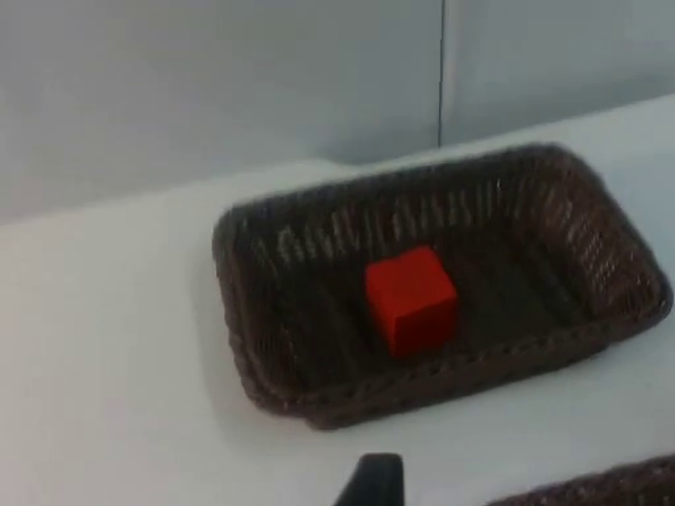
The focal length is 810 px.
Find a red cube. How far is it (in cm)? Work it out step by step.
Pixel: (411, 294)
Edge pixels: (398, 257), (430, 348)
Size in pixels = sqrt((430 - 398)**2 + (348 - 257)**2) = 96 px
Real size ~ 6.8 cm
Distance from the camera = focal length * real size / size in pixels = 810 * 6.8 / 96 = 57.4 cm
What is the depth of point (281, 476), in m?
0.531
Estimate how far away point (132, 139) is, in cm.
66.5
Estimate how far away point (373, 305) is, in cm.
56.9
